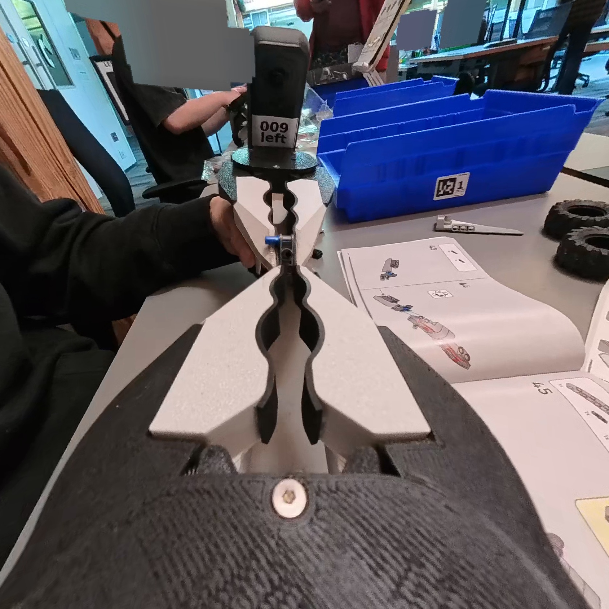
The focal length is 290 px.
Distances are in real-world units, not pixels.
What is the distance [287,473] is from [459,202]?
38.9 cm

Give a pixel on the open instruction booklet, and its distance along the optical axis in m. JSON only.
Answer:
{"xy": [467, 324], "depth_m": 0.207}

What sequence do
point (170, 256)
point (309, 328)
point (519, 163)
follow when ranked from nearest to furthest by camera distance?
point (309, 328) < point (170, 256) < point (519, 163)

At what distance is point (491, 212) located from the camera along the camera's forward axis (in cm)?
37.5

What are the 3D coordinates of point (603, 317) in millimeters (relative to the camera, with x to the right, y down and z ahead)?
(217, 8, 225)

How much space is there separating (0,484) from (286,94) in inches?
13.31

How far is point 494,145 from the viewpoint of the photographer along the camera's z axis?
34.5cm

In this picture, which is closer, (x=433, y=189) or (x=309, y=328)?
(x=309, y=328)

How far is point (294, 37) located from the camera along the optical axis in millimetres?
193

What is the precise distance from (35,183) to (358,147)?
66.2 centimetres

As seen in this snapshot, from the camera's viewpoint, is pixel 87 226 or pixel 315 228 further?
pixel 87 226

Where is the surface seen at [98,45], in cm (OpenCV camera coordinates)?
(-76.8, -96.4, 100.6)

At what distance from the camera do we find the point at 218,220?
0.897ft

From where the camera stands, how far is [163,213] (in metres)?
0.305

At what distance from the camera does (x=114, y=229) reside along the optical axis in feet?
1.026

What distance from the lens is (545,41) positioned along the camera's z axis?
2.410 metres

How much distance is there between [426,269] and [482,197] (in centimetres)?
18.2

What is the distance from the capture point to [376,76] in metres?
1.070
